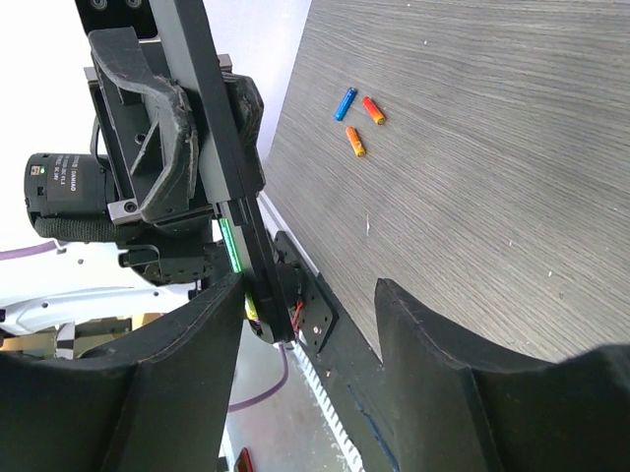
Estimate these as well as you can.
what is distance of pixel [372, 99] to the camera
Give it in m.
Around 0.42 m.
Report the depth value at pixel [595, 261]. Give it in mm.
Around 227 mm.
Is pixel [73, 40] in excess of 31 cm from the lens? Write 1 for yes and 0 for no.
1
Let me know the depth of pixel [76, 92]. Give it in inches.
Around 22 in.
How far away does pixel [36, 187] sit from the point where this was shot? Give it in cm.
Around 24 cm.
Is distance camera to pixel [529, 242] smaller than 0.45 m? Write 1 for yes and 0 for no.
1
